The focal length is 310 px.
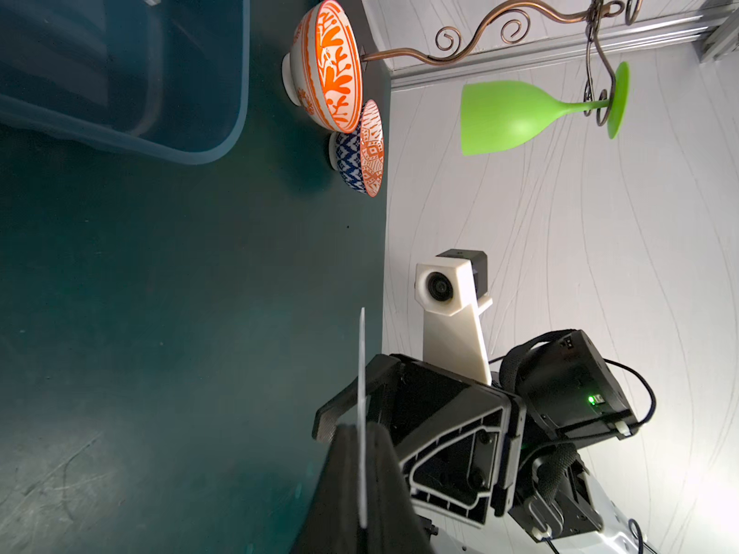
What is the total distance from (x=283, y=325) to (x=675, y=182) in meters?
0.759

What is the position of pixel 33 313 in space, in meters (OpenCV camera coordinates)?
(-0.163, 0.017, 0.147)

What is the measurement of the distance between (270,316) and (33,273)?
0.183 m

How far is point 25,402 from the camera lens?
5.75 inches

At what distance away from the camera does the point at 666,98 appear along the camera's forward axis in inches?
23.86

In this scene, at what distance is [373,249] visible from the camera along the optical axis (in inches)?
23.32

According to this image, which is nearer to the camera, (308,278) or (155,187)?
(155,187)

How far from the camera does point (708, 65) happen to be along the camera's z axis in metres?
0.592

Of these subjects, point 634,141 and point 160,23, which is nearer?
point 160,23

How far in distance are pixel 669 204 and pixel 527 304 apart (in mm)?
310

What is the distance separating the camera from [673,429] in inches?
23.63

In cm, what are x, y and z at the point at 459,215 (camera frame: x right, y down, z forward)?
(19.7, -12.8, 68.7)

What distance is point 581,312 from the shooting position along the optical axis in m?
0.637

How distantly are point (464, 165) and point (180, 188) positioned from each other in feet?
1.990

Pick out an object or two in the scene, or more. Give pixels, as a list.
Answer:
- set square (361, 378)

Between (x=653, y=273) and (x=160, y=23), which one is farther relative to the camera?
(x=653, y=273)

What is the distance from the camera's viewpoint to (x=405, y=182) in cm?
71.1

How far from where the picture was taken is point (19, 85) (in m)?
0.135
